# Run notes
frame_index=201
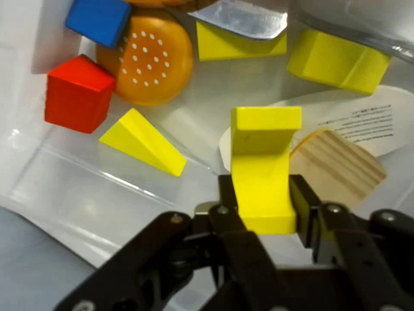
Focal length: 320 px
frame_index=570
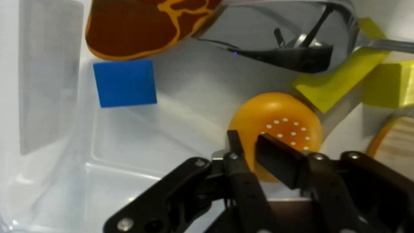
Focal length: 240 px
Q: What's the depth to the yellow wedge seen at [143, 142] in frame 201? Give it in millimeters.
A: 236 mm
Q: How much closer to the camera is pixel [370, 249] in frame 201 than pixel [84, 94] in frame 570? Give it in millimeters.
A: 90 mm
